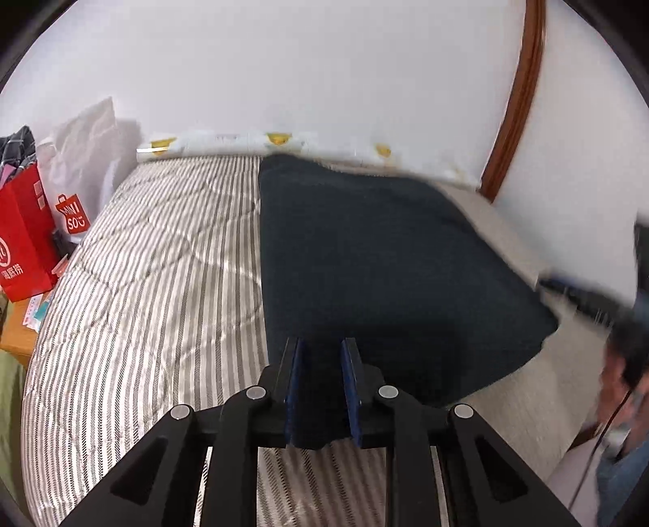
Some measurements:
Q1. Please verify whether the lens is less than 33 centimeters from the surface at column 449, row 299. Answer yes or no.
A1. yes

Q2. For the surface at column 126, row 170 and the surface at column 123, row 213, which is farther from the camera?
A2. the surface at column 126, row 170

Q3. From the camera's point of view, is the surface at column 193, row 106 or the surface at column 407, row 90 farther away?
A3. the surface at column 407, row 90

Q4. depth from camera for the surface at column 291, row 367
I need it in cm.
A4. 9.2 centimeters

